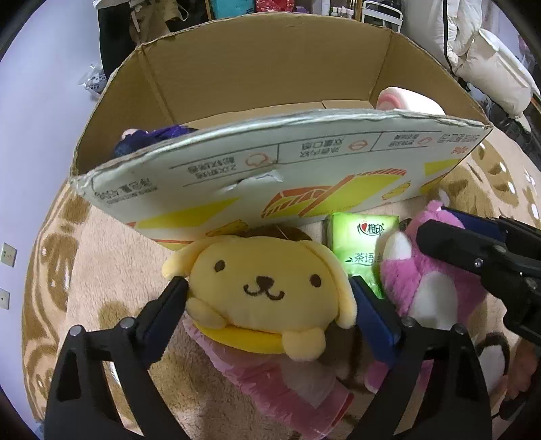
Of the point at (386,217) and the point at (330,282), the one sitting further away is the point at (386,217).
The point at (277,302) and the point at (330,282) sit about 1.1 inches from each other.
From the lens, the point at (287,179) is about 3.4 inches away.
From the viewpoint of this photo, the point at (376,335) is 2.7 inches away.
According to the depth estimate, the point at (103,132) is 2.9 inches from the camera.
